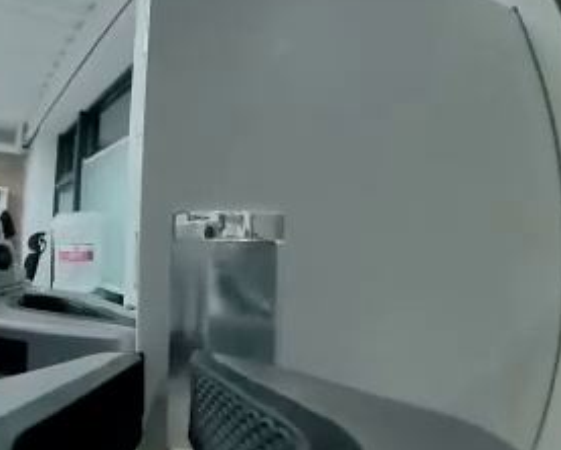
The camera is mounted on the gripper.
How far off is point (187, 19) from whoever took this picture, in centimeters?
10.7 centimeters

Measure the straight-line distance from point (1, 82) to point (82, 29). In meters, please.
1.327 meters

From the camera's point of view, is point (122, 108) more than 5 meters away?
no

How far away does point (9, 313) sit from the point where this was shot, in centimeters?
12.4 centimeters

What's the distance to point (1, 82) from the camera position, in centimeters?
198.7 centimeters

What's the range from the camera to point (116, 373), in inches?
3.3 inches

